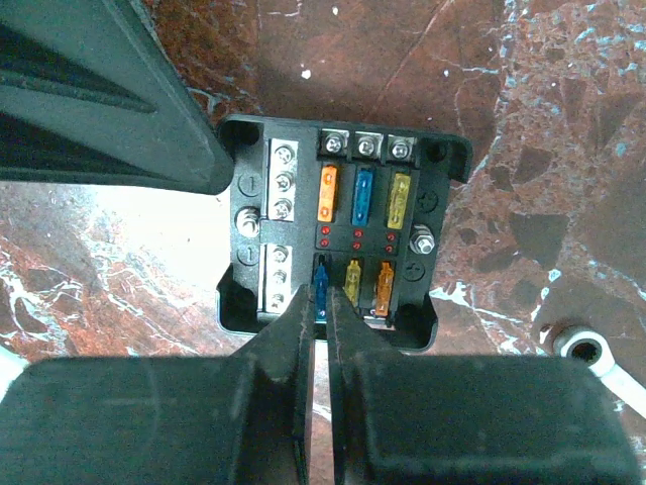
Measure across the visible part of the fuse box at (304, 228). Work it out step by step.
True size ≈ 8.2 cm
Edges: (229, 220), (440, 244)
Size in pixels = √((440 − 229)² + (244 − 220)²) = 212 px
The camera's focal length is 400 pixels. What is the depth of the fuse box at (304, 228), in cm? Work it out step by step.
Distance from the camera = focal length × true size ÷ size in pixels = 400 × 8.2 ÷ 212 = 15.5 cm
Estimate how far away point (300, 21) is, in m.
0.150
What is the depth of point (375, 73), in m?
0.154
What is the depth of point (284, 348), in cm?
8.9
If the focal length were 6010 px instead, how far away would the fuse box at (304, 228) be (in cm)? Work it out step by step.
Distance from the camera = focal length × true size ÷ size in pixels = 6010 × 8.2 ÷ 212 = 232.5 cm
